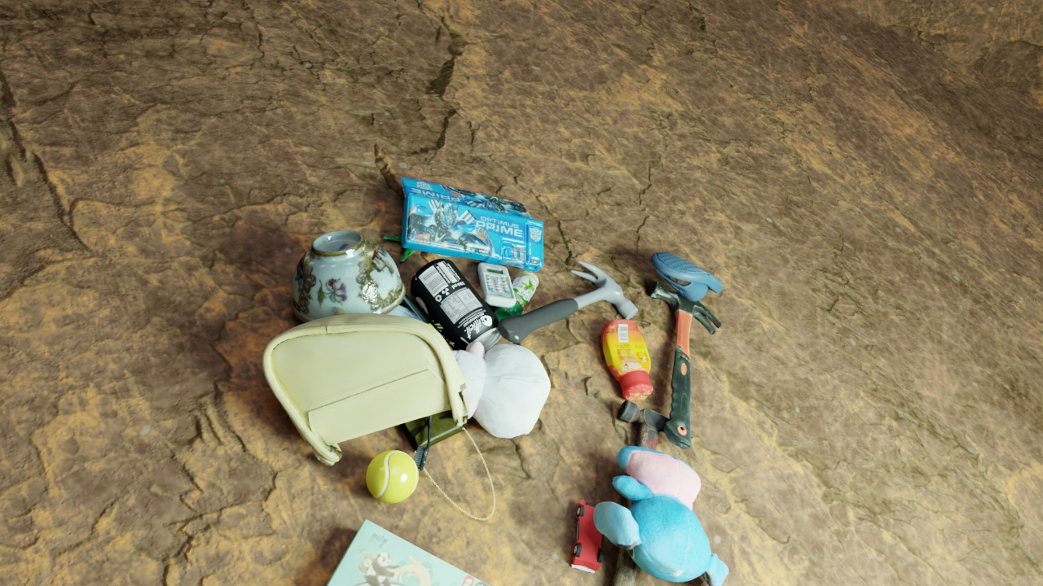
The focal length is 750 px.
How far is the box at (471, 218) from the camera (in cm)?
126.5
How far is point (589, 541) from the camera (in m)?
0.992
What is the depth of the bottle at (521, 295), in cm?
120.8
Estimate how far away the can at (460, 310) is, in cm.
112.6
